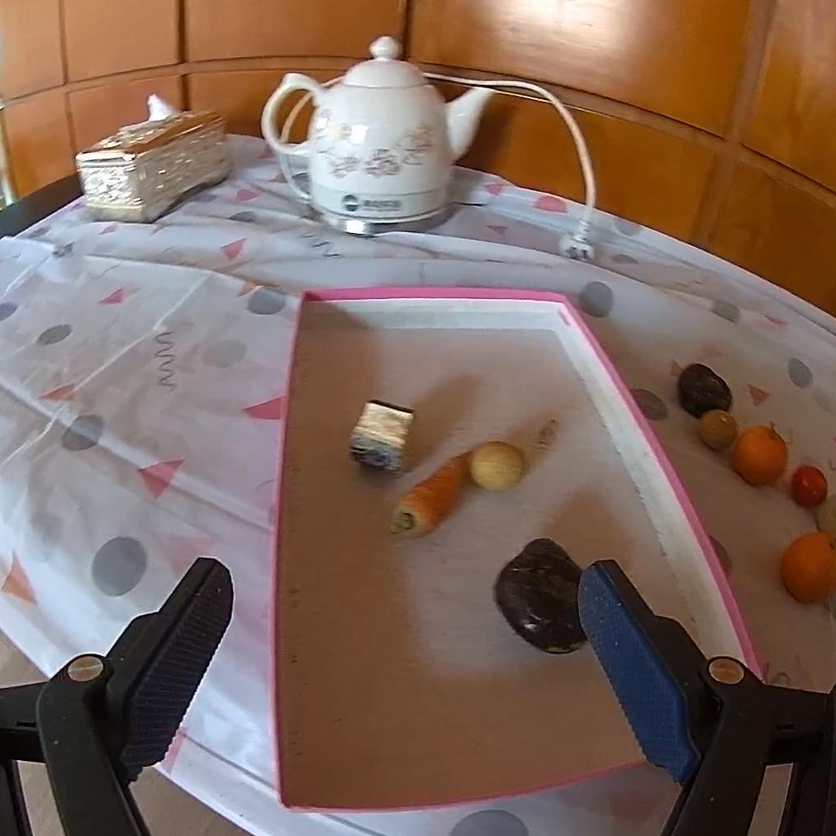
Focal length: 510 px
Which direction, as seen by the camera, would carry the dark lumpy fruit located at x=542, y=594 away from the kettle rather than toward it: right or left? Right.
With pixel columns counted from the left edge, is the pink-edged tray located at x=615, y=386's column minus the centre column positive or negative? Positive.
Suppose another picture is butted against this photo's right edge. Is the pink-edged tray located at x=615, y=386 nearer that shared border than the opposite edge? Yes.
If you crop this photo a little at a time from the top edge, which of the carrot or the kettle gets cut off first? The kettle.
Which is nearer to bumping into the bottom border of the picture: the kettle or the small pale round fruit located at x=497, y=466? The small pale round fruit.
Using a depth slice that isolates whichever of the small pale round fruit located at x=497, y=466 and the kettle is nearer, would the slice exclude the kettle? Yes.
